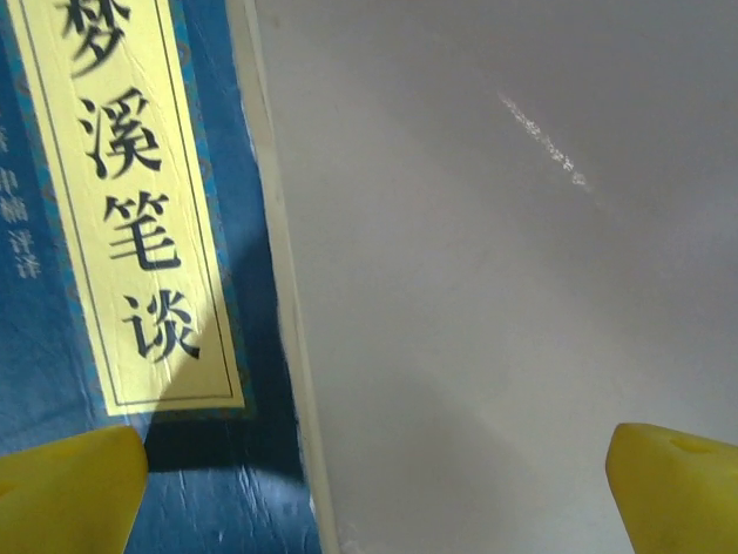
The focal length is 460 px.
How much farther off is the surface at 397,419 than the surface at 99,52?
2.4 centimetres
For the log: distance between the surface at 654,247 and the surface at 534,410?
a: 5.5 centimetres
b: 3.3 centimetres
a
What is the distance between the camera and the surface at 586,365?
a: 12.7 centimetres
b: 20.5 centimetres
a
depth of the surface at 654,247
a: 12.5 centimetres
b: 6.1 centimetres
a
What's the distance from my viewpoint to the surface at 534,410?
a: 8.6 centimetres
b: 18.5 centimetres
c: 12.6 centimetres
c
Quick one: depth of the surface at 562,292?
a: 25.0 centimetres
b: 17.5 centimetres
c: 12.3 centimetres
c
